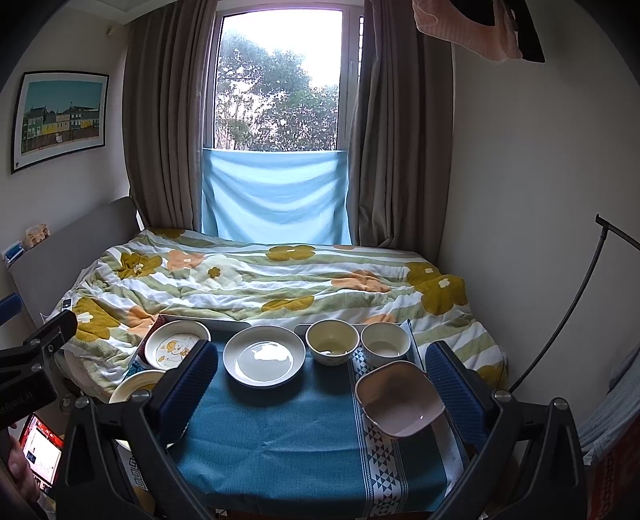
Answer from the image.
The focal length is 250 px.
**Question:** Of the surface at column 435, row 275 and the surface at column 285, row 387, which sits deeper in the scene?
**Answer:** the surface at column 435, row 275

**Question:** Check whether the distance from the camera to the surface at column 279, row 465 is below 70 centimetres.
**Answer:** yes

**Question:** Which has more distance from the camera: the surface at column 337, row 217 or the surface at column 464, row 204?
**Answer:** the surface at column 337, row 217

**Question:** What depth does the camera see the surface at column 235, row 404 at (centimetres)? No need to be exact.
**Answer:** approximately 40 centimetres

